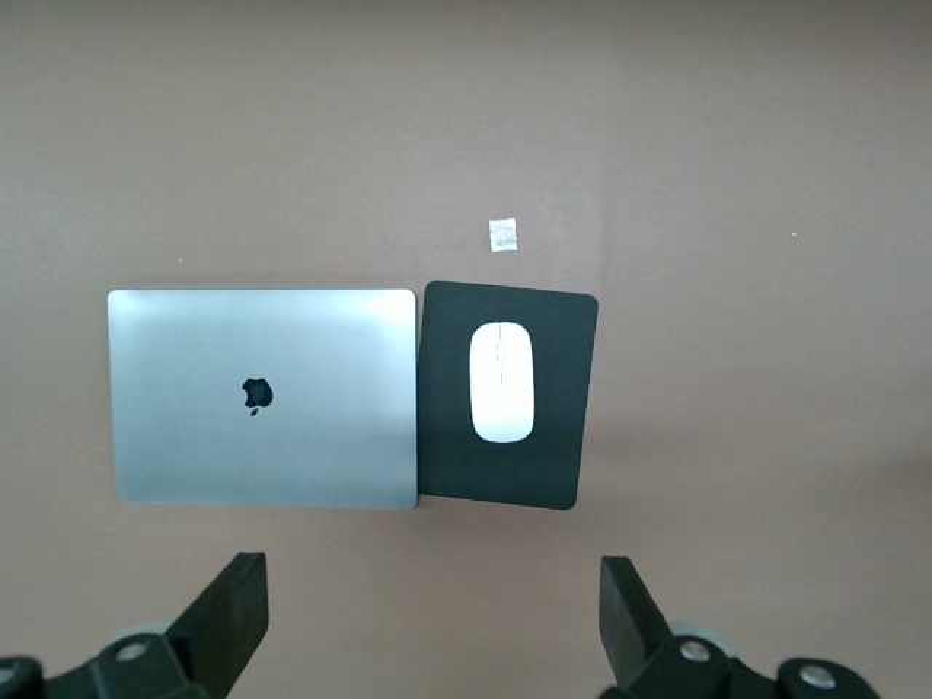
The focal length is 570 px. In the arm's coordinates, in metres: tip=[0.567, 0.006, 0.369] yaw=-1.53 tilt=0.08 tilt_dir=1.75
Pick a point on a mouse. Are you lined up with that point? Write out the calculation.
Mouse: pixel (503, 380)
Where the gripper would land: (490, 382)
Gap right in the picture ≈ 0.012 m
Gap up in the picture ≈ 0.002 m
Picture right, in the arm's axes = (cos(yaw), sin(yaw)) = (cos(-1.53), sin(-1.53)) = (0.041, -0.999)
Picture up, in the arm's axes = (-sin(yaw), cos(yaw)) = (0.999, 0.041)
Move = gap right × picture right + gap up × picture up = 0.012 × (0.041, -0.999) + 0.002 × (0.999, 0.041) = (0.002, -0.012) m
Goal = tip + move = (0.567, 0.006) + (0.002, -0.012) = (0.569, -0.006) m
Length of the move = √(0.002² + (-0.012)²) = 0.012 m
Lined up (within 0.02 m)? 0.012 < 0.02, so yes
